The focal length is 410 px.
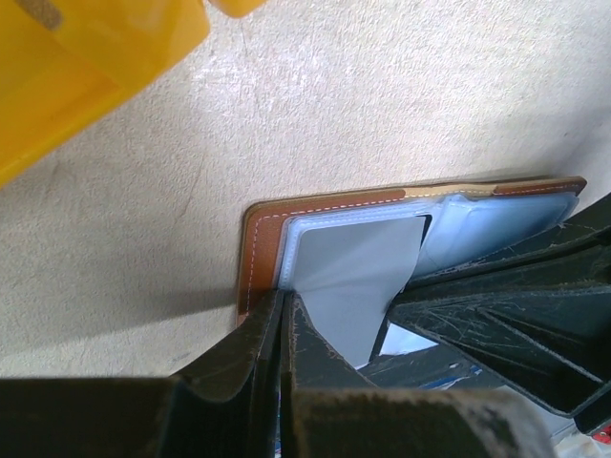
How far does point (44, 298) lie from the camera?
0.365 ft

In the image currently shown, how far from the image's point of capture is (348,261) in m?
0.15

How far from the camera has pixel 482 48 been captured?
123mm

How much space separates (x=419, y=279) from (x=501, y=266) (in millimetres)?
32

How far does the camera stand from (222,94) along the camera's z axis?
9.8 centimetres

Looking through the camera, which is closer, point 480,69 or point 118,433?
point 118,433

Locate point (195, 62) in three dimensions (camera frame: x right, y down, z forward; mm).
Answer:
(-24, -37, 91)

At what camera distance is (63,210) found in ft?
0.32

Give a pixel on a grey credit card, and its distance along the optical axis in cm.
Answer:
(357, 272), 15.5 cm

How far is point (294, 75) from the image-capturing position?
0.10 metres

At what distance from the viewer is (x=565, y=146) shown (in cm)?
17.7

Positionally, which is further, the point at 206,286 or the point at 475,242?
the point at 475,242

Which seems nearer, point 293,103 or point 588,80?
point 293,103

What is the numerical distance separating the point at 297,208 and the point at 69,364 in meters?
0.09

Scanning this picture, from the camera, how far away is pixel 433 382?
24.7 centimetres

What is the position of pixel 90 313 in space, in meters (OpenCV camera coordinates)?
(-0.064, 0.025, 0.121)

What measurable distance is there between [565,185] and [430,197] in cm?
7.9

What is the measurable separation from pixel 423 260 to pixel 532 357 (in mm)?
57
